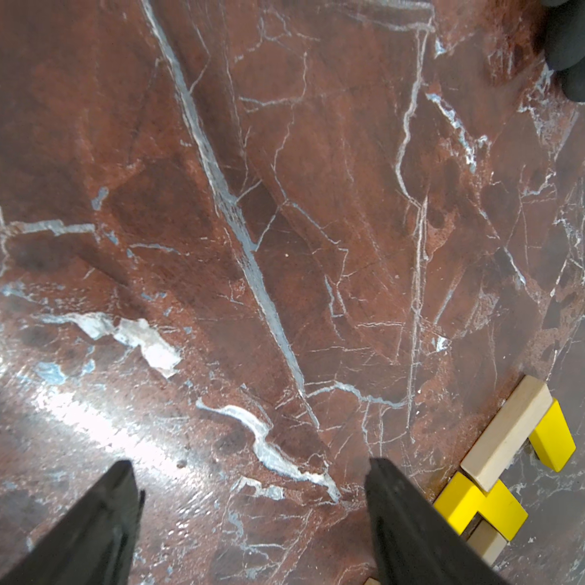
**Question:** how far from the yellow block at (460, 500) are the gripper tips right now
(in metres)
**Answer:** About 0.243 m.

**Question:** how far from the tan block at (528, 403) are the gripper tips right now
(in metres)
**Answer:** About 0.270 m.

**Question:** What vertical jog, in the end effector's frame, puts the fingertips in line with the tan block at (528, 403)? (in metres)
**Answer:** Down by 0.100 m.

